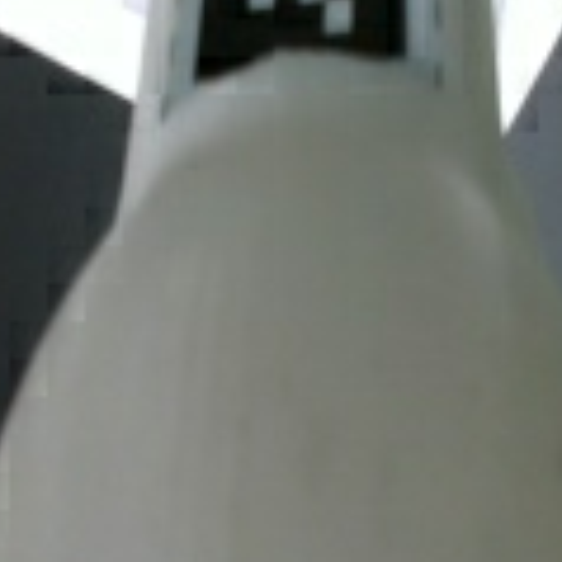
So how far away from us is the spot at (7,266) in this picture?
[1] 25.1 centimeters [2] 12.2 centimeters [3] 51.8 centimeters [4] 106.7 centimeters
1
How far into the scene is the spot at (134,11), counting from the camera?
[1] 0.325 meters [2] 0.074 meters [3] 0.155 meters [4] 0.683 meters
3
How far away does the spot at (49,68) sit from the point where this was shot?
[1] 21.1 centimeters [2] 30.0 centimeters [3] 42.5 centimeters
1
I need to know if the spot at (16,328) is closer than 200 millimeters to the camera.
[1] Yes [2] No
2
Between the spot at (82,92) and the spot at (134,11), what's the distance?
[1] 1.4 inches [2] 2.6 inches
2
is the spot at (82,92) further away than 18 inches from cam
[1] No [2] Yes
1
